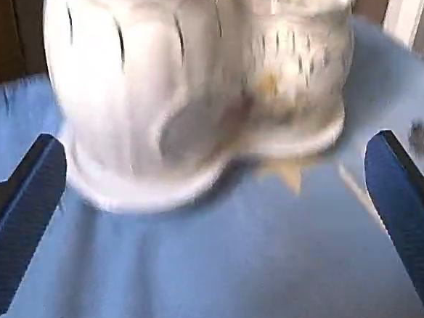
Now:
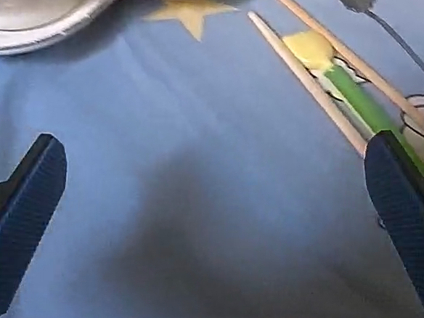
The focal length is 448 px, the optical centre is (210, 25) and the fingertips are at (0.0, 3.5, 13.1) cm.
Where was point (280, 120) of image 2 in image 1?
[363, 259]
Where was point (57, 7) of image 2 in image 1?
[186, 172]
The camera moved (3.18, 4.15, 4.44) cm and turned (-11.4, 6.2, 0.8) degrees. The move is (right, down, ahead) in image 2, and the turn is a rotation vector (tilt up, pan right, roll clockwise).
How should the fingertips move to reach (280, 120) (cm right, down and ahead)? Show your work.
Match in image 1: (363, 259)
Lens distortion: too large to triangulate
Depth: about 19.4 cm
Right of the camera = (x - centre x) * depth / focal length = (280 - 210) * 19.4 / 448 = 3.0 cm
Down from the camera = (y - centre y) * depth / focal length = (120 - 25) * 19.4 / 448 = 4.1 cm
Offset = (right, down, depth) - fingertips = (3.0, 4.1, 19.4) - (0.0, 3.5, 13.1) = (3.0, 0.6, 6.3) cm
If I closed now, would that point be between the fingertips? no
